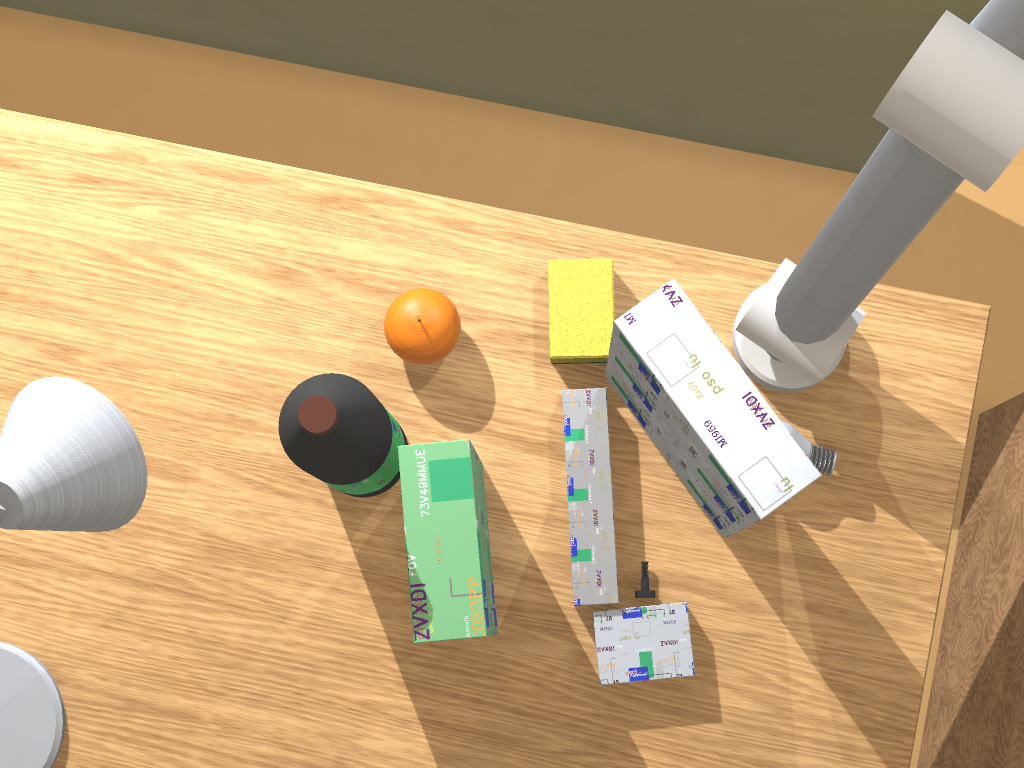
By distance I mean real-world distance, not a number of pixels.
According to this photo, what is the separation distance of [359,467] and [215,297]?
0.347 meters

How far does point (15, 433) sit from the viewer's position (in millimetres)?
1271

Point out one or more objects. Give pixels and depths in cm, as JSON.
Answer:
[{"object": "bottle", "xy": [341, 435], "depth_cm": 137.3}, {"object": "box", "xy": [590, 497], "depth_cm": 160.0}]

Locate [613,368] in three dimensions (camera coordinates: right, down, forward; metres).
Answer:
(0.093, -0.014, 1.549)

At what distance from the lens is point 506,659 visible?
161.8 centimetres

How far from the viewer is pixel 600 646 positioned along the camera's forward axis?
1.588m

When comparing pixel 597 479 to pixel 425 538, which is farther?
pixel 597 479

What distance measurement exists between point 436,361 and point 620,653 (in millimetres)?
326

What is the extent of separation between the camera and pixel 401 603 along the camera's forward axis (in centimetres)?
162.8

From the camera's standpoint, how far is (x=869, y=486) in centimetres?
163.0

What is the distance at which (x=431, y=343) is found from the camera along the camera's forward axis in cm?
160.0

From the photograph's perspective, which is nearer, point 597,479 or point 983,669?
point 597,479

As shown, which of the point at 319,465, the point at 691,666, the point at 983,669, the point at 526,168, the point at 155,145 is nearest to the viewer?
the point at 319,465

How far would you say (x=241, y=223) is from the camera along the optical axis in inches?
66.32

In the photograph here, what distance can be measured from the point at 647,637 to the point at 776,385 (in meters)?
0.268

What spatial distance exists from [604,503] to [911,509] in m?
0.296

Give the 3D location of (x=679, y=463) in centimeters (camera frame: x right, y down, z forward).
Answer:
(15.4, 7.3, 156.4)

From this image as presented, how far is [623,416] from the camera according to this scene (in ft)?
5.402
